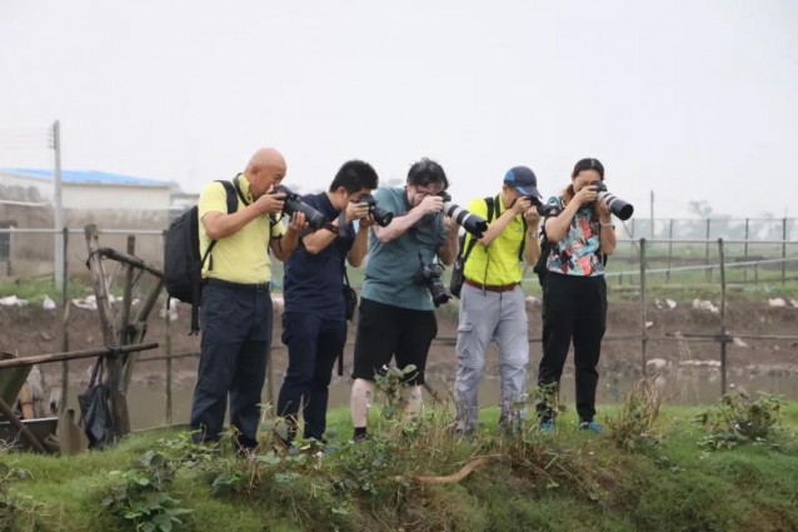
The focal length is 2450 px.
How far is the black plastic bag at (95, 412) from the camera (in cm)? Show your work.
Edge pixels: (92, 385), (99, 448)
Actual size ≈ 36.8 cm
Apparent size = √((99 − 92)² + (448 − 385)²) = 63 px
Distance = focal length × actual size / apparent size = 2450 × 36.8 / 63 = 1431.1 cm
